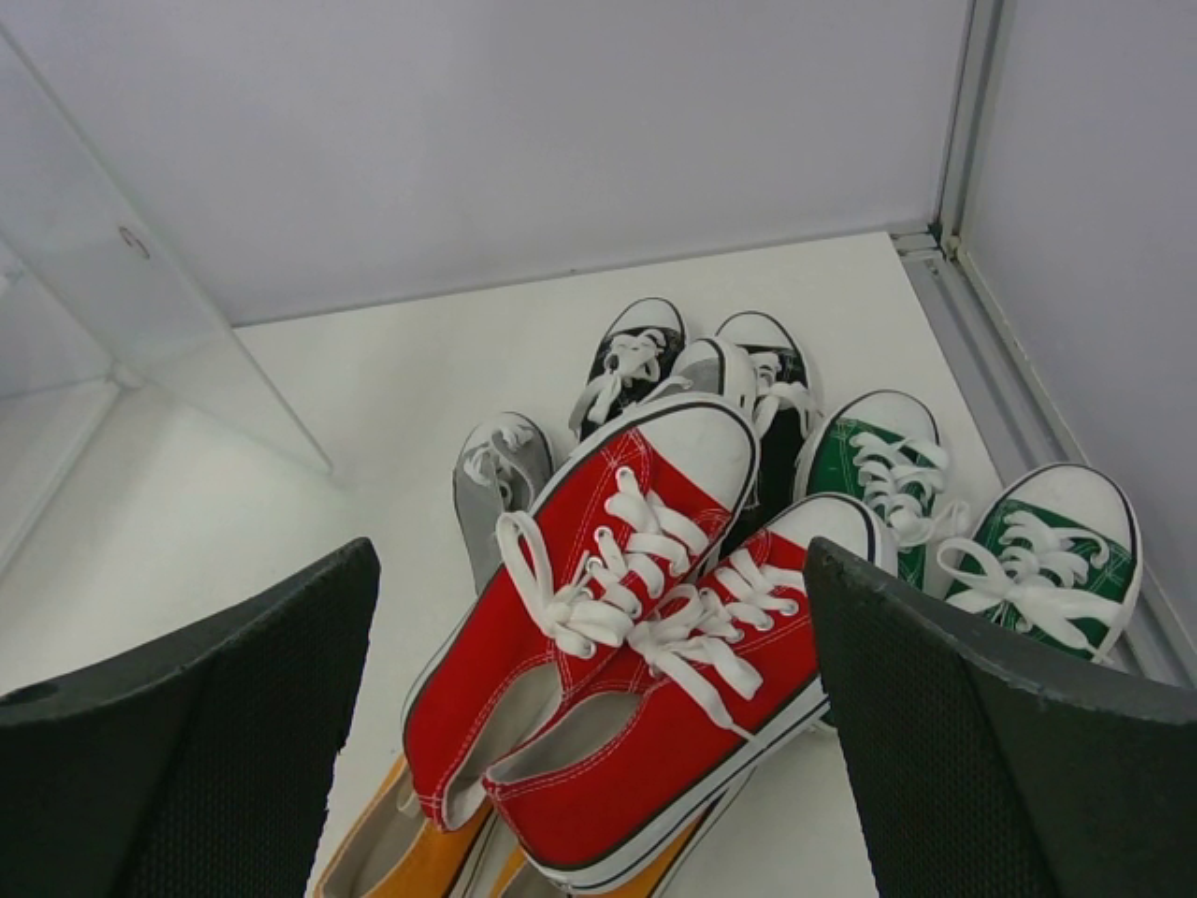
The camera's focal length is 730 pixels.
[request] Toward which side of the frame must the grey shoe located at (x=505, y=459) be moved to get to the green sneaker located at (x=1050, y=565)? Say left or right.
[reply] Right.
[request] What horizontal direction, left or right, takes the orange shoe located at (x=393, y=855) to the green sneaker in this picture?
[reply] Right.
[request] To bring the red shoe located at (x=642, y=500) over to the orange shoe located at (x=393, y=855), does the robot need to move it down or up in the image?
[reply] Down.
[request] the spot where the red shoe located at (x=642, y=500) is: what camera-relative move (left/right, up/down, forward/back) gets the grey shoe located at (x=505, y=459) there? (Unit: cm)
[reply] 8.1 cm right, 1.9 cm down, 10.1 cm back.
